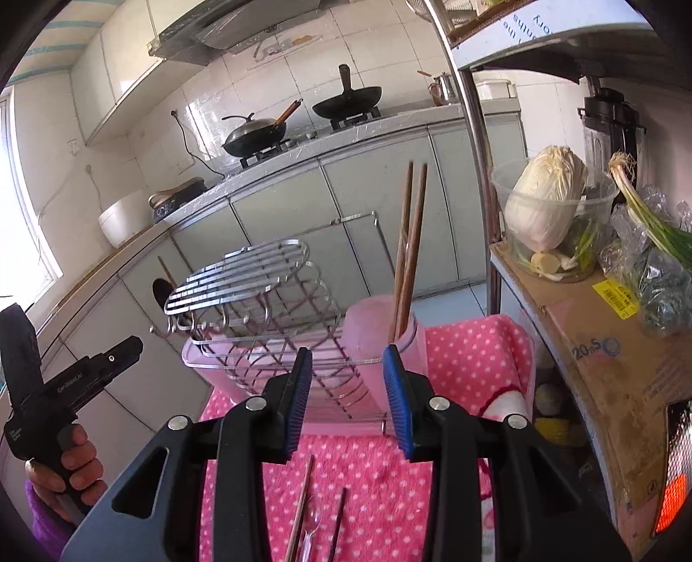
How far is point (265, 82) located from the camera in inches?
43.30

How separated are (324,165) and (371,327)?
0.797m

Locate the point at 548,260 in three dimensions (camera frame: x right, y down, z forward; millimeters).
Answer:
(311, -37, 326)

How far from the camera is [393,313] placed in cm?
20.4

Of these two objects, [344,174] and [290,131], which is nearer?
[344,174]

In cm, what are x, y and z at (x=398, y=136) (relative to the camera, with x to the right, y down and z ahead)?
(17.4, -49.9, 78.4)

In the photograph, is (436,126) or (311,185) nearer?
(436,126)

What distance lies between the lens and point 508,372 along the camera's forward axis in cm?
27.1

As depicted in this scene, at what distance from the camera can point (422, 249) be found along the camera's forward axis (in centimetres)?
102.6

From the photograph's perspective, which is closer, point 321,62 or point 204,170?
point 321,62

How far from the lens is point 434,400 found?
8.1cm

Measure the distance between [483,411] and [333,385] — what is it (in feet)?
0.598

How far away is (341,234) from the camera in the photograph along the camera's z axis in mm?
1010

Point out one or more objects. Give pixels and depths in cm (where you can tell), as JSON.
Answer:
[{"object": "cardboard box", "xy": [606, 359]}, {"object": "pink dotted cloth", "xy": [472, 359], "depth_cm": 31.6}, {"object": "clear spoon", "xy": [312, 525]}]

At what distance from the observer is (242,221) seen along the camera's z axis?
0.992 m

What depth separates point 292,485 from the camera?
0.258m

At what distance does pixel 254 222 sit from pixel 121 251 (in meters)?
0.568

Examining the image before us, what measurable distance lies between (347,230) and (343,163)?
25.8 centimetres
